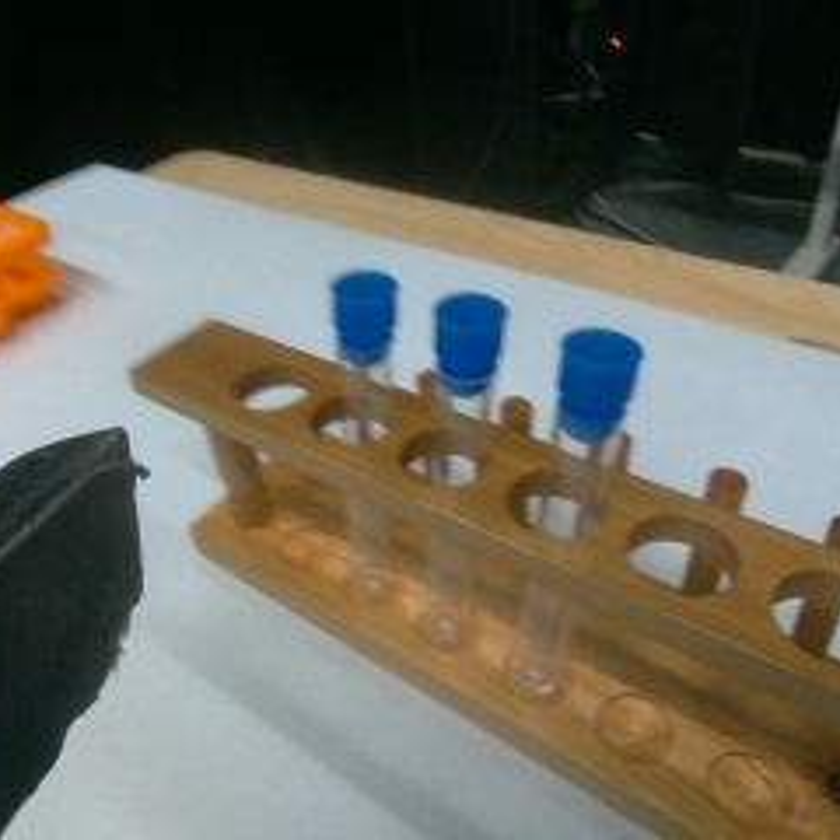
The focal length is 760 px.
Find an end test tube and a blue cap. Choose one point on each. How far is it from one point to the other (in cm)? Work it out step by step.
End test tube: pixel (600, 351), depth ≈ 14.9 cm
Blue cap: pixel (470, 313), depth ≈ 16.5 cm
Difference in the image plane ≈ 2.6 cm
Depth difference = 16.5 - 14.9 = 1.6 cm
Straight-line distance = √(difference in the image plane² + depth difference²) = √(2.6² + 1.6²) = 3.1 cm
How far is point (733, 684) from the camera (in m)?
0.210
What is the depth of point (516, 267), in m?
0.473
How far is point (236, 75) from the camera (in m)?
1.575
